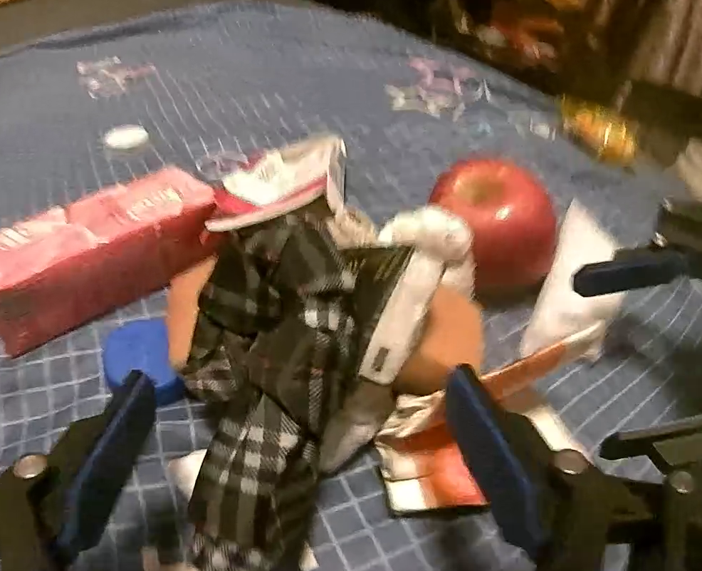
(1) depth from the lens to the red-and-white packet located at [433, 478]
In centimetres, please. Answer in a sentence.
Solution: The red-and-white packet located at [433, 478] lies at roughly 14.2 cm from the camera.
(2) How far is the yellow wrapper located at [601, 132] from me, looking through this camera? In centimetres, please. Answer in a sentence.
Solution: The yellow wrapper located at [601, 132] has a depth from the camera of 37.6 cm.
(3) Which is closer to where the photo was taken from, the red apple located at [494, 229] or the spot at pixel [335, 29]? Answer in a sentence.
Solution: Between the red apple located at [494, 229] and the spot at pixel [335, 29], the one that comes first in depth is the red apple located at [494, 229].
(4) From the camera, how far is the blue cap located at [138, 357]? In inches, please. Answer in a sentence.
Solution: The z-distance from the camera to the blue cap located at [138, 357] is 6.3 in.
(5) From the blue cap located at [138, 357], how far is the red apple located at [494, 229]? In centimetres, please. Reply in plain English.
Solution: Straight-line distance, the blue cap located at [138, 357] to the red apple located at [494, 229]: 16.9 cm.
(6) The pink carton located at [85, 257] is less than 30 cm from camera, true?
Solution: yes
